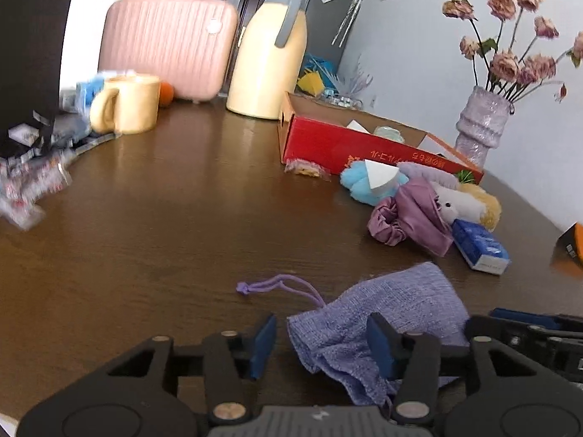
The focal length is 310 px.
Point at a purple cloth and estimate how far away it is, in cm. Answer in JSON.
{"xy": [411, 214], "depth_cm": 30.2}
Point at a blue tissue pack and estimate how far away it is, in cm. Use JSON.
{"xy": [482, 250], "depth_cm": 31.4}
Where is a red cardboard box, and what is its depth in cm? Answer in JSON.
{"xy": [314, 133], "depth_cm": 39.4}
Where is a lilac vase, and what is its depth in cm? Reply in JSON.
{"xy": [486, 112], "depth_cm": 70.3}
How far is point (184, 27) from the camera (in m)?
0.479
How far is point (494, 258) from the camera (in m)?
0.314
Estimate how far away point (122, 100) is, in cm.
34.2
